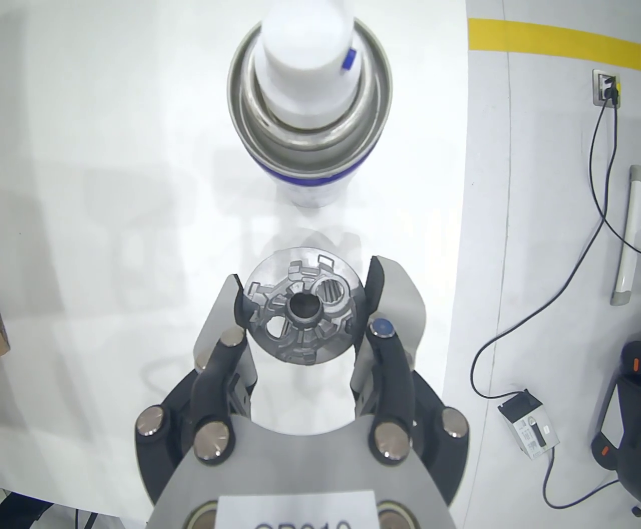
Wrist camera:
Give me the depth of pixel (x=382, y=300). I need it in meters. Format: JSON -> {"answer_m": 0.094}
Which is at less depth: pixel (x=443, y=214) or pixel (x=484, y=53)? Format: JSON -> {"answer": "pixel (x=443, y=214)"}
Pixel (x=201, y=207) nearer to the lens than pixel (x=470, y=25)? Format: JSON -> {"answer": true}
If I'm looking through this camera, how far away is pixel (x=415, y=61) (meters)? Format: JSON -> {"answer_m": 0.138}
